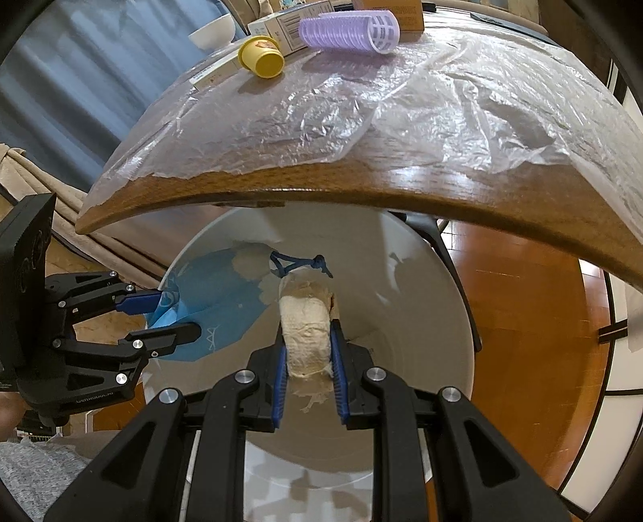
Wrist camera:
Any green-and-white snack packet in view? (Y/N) N
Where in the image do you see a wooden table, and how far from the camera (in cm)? column 361, row 188, 8.5 cm
